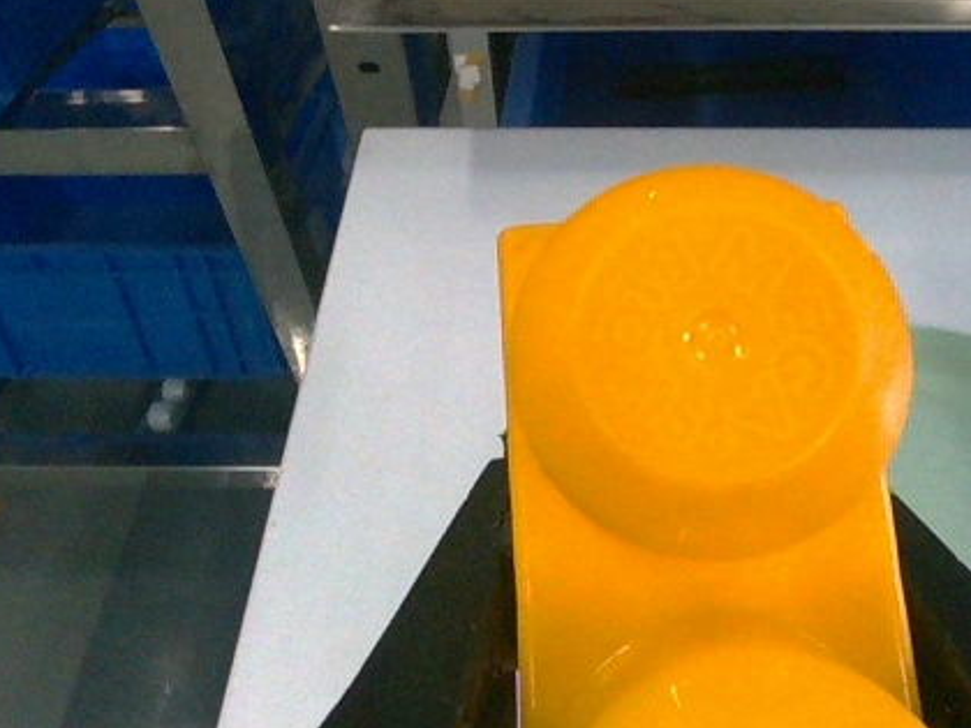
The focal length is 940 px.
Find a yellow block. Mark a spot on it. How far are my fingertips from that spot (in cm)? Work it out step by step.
Where the fingertips would meet: pixel (668, 500), depth ≈ 10.0 cm
Yellow block: pixel (708, 336), depth ≈ 6.6 cm
Ahead = object depth - fingertip depth = 6.6 - 10.0 = -3.4 cm
Right of the fingertips ≈ 0.0 cm
Down from the fingertips ≈ -1.9 cm
Distance = √(ahead² + right² + down²) = √((-3.4)² + 0.0² + (-1.9)²) = 3.9 cm
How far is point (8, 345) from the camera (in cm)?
93.4
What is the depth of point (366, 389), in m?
0.354
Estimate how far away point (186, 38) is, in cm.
51.4
